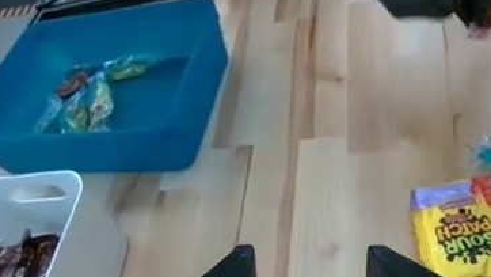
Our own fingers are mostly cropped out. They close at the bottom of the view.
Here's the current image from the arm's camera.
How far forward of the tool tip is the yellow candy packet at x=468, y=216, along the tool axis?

About 18.4 centimetres, forward only.

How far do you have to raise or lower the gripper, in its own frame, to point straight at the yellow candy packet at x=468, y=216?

Shift 6.8 centimetres down.

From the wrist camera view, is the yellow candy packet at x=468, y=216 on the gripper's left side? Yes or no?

No

